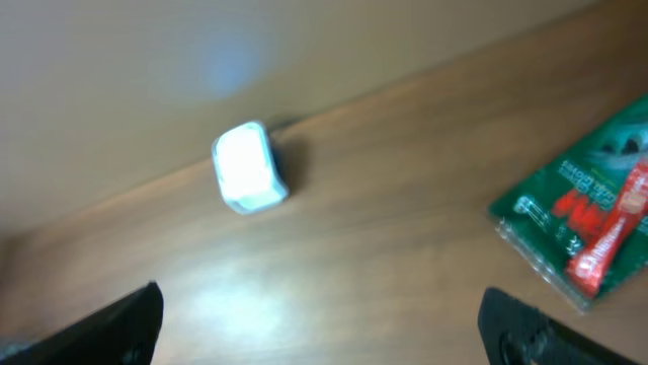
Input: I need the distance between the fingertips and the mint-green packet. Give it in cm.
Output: 38.2
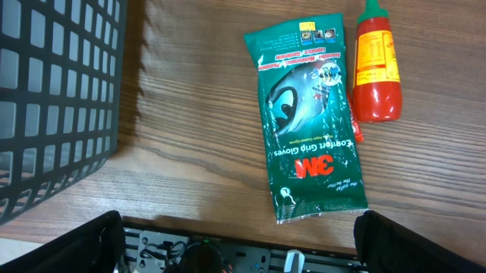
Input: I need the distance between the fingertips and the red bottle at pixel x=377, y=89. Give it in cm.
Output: 30.4
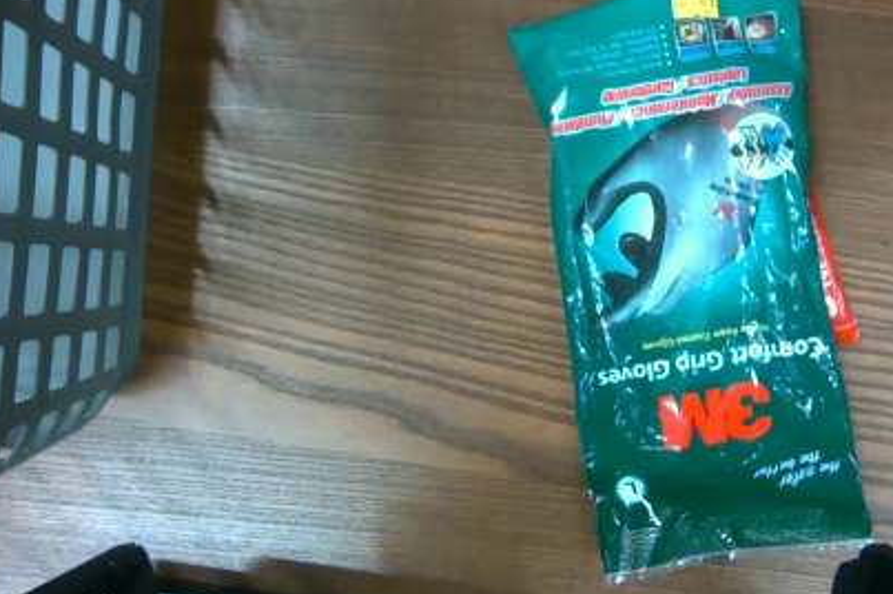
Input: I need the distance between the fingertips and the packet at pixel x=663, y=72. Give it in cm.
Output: 29.9
